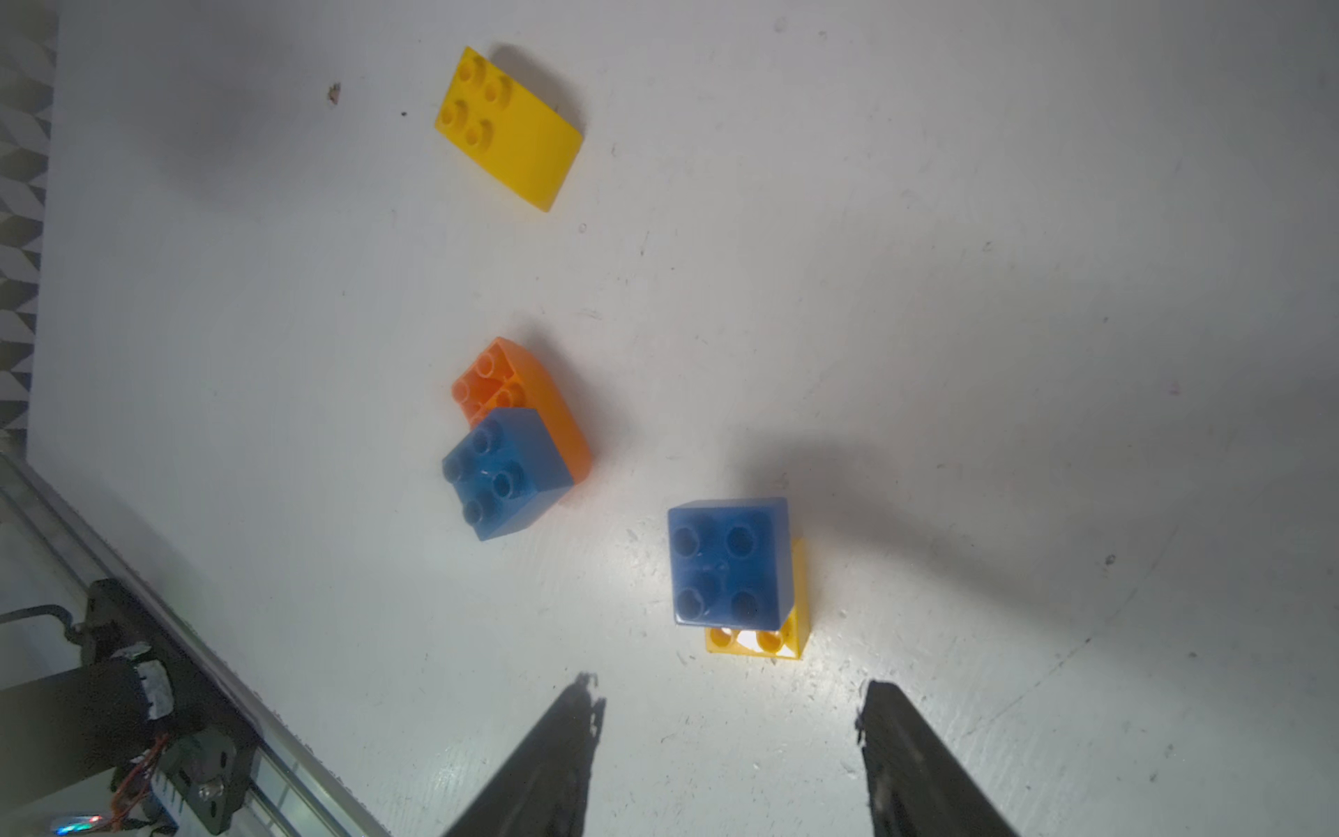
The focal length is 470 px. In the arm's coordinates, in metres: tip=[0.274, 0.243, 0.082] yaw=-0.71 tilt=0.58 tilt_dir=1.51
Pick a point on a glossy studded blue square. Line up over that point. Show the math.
Glossy studded blue square: pixel (727, 562)
Going straight down, the gripper lands at: (742, 647)
Gap right in the image ≈ -0.003 m
Gap up in the image ≈ 0.019 m
Image right, in the arm's axes = (cos(yaw), sin(yaw)) = (cos(-0.71), sin(-0.71)) = (0.758, -0.652)
Image up, in the arm's axes = (-sin(yaw), cos(yaw)) = (0.652, 0.758)
Move = gap right * image right + gap up * image up = -0.003 * (0.758, -0.652) + 0.019 * (0.652, 0.758) = (0.010, 0.016) m
New position = tip + move = (0.274, 0.243) + (0.010, 0.016) = (0.284, 0.259) m
Length of the move = sqrt(0.010^2 + 0.016^2) = 0.019 m
Lined up before moving (within 0.02 m)? 0.019 < 0.02, so yes
